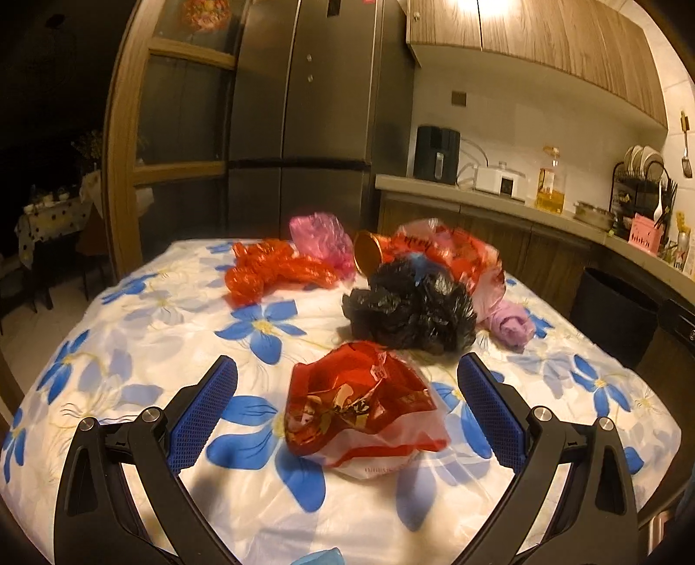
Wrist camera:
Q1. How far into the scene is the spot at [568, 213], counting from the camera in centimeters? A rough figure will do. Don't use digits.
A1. One hundred eight centimetres.

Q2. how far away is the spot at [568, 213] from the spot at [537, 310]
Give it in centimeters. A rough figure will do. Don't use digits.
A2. One hundred twenty-four centimetres.

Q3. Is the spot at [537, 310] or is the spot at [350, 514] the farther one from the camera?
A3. The spot at [537, 310].

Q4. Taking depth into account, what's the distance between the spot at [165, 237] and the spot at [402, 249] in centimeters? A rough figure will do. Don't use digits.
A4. One hundred seventeen centimetres.

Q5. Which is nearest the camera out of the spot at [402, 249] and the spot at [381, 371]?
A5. The spot at [381, 371].

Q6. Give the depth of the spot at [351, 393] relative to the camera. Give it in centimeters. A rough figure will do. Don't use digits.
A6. Twelve centimetres.

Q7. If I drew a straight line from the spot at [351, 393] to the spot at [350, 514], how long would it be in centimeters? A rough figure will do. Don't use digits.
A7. Seven centimetres.

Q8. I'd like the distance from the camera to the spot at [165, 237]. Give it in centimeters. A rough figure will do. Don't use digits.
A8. One hundred three centimetres.

